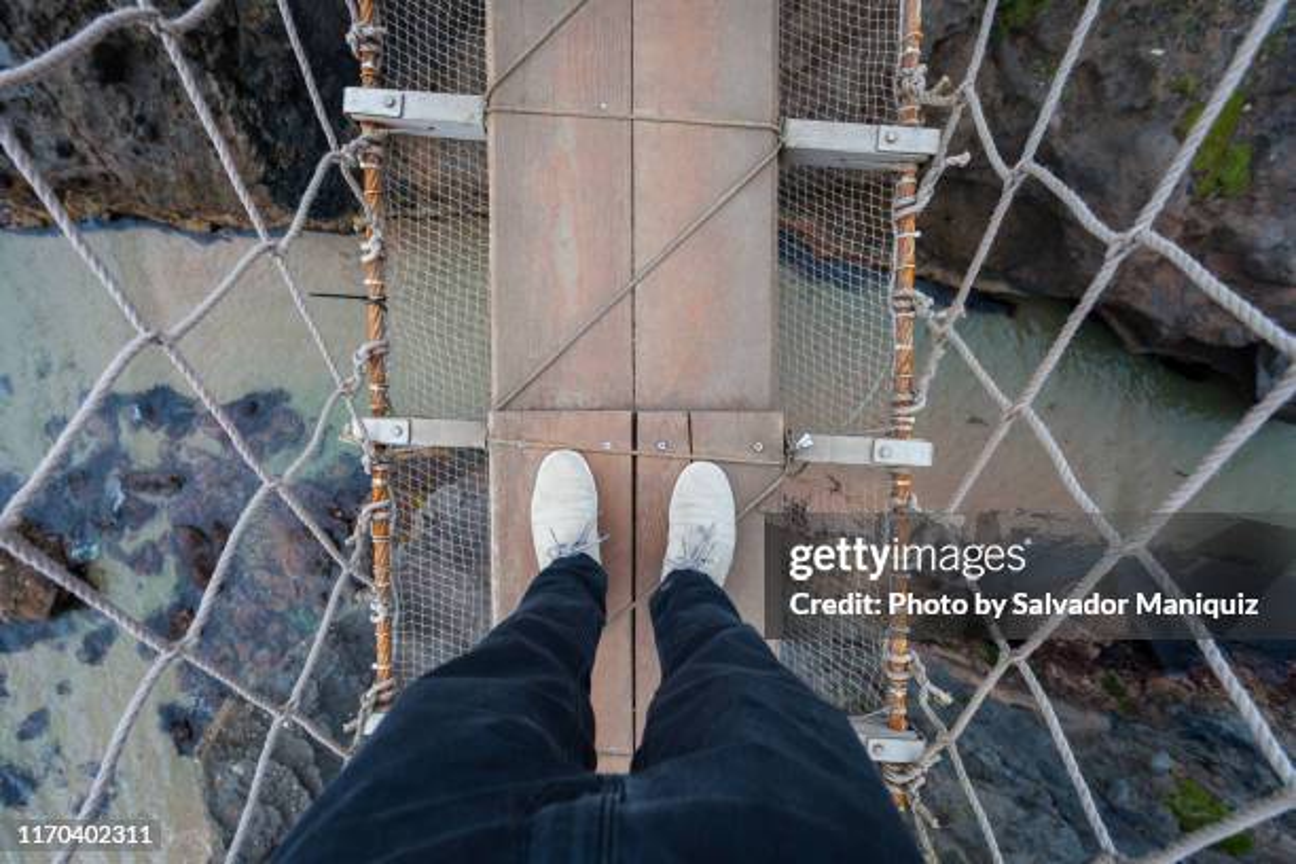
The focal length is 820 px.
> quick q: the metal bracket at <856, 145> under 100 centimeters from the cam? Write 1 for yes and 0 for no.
0
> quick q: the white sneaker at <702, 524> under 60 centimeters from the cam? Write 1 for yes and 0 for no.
0
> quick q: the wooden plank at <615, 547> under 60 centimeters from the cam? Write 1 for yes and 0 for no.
0
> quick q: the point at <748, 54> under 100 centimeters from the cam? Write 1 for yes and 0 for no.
0
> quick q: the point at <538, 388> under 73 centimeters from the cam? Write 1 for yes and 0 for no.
0
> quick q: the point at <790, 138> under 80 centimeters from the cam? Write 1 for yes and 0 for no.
0
